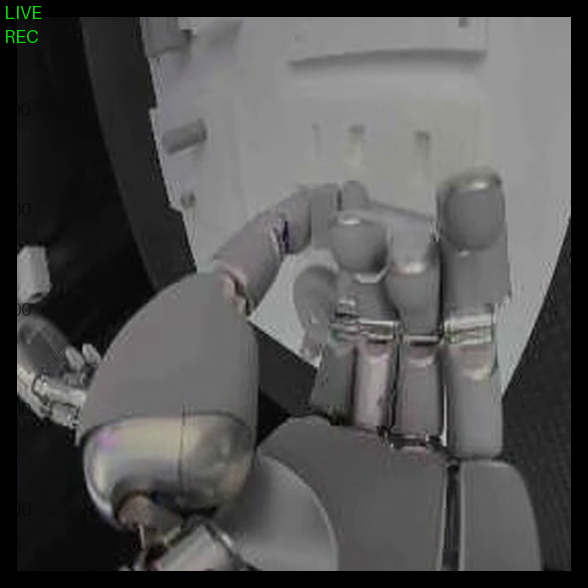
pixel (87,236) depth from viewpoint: 1098 millimetres
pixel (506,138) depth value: 98 millimetres
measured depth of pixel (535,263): 112 millimetres
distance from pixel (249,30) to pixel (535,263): 211 millimetres
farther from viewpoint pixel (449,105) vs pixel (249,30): pixel (249,30)
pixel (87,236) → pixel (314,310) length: 1345 millimetres
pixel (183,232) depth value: 384 millimetres
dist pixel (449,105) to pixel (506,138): 30 millimetres
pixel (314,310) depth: 213 millimetres
